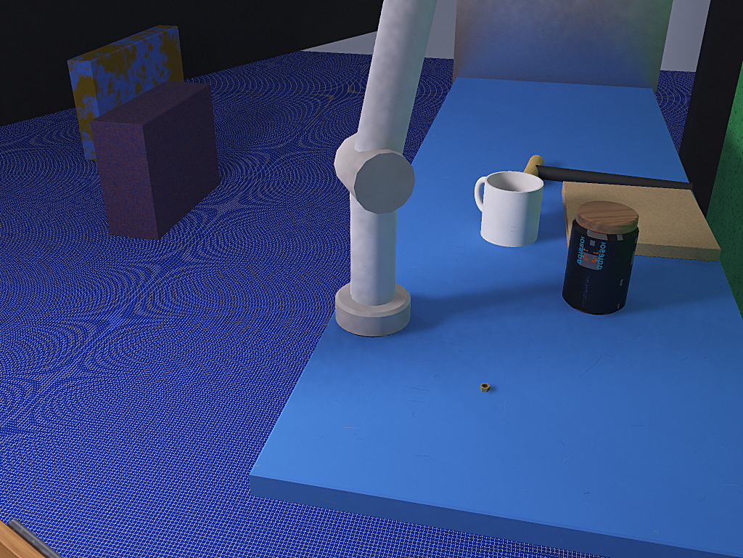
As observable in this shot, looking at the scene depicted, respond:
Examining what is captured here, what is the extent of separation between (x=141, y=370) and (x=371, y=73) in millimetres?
1532

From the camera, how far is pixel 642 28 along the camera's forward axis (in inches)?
75.13

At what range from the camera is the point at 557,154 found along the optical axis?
151.2cm

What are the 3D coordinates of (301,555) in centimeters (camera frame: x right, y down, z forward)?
(-14.3, 56.5, 154.9)

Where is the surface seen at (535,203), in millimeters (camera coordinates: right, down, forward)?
(242, -111, 1119)

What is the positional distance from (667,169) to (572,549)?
970 millimetres

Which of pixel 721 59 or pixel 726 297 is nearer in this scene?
pixel 726 297

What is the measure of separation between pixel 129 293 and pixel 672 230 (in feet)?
6.049

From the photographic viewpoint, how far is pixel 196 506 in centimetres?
166.7

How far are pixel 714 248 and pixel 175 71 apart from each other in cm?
363.3

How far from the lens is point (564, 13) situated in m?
1.932

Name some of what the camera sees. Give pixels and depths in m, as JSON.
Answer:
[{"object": "box", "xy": [659, 219], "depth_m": 1.184}, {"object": "jar", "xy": [600, 257], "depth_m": 0.925}]

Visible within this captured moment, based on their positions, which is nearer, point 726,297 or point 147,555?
point 726,297

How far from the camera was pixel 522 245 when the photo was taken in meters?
1.143

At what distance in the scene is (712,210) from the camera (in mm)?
2056

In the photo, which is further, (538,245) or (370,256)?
(538,245)

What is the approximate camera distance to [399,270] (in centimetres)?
107.3

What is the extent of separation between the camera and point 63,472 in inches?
69.19
